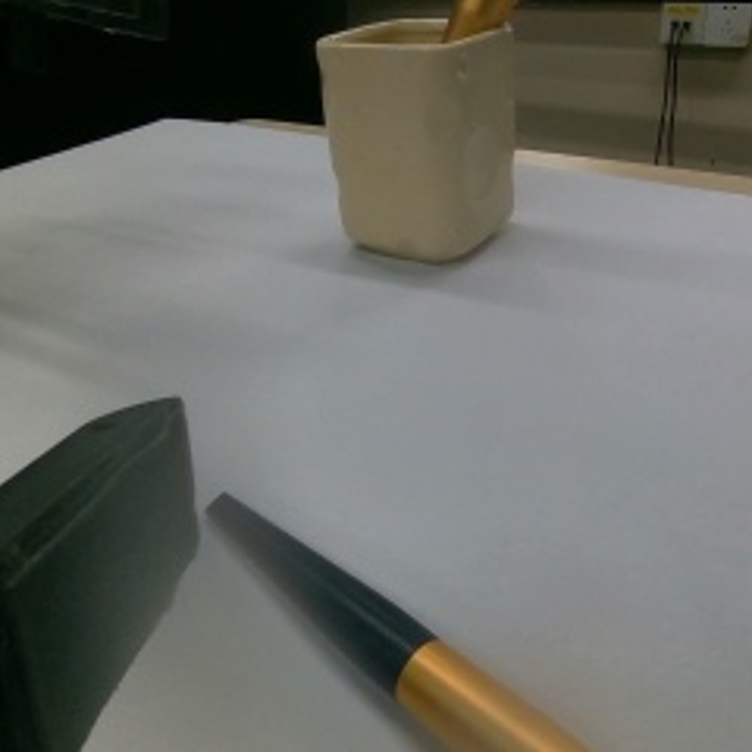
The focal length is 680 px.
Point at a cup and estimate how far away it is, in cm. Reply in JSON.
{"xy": [421, 133], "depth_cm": 32.0}
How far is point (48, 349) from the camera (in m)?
0.311
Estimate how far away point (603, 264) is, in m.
0.354
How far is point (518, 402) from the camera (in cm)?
26.0
